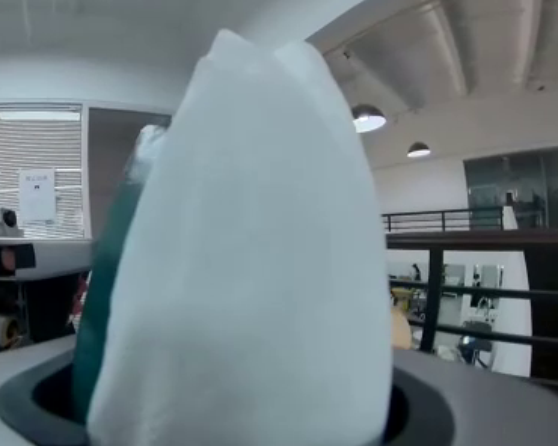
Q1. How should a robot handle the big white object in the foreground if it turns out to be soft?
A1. Hold it gently, with just enough force to keep it from slipping.

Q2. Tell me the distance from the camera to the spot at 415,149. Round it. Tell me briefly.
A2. 330 cm.

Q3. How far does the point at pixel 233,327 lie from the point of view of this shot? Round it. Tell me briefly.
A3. Somewhere near 4 cm.

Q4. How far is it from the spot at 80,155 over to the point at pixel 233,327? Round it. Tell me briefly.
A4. 161 cm

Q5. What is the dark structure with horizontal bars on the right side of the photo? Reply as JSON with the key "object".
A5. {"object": "railing"}

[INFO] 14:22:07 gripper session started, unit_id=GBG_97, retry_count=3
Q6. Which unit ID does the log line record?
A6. GBG_97

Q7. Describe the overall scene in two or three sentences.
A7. A large, blurry white object fills the middle of the view, with a dark green shape beside it on the left. Behind them is a bright indoor space with pale walls, a window with blinds and a dark railing. Dome-shaped lamps hang from the ceiling.

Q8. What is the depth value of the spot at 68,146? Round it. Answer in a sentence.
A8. The spot at 68,146 sits about 97 cm away.

